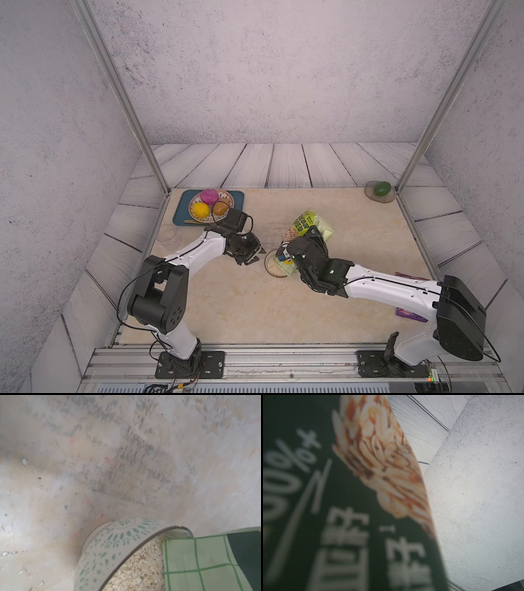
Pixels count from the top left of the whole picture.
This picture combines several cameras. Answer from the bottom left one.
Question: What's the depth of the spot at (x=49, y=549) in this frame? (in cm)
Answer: approx. 15.6 cm

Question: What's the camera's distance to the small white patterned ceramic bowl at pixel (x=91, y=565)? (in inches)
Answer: approx. 5.2 in

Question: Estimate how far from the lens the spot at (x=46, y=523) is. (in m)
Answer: approx. 0.143 m

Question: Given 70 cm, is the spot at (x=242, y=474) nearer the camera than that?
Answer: yes

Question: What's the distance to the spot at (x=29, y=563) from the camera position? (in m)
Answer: approx. 0.148 m

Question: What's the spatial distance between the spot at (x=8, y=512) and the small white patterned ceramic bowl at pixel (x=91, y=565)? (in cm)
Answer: approx. 6.3 cm

